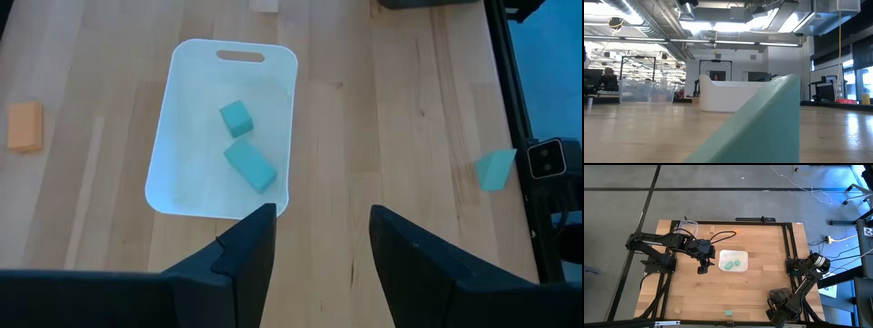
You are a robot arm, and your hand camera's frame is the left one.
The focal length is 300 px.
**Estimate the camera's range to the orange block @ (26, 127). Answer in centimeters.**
37.1

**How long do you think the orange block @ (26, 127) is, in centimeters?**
6.8

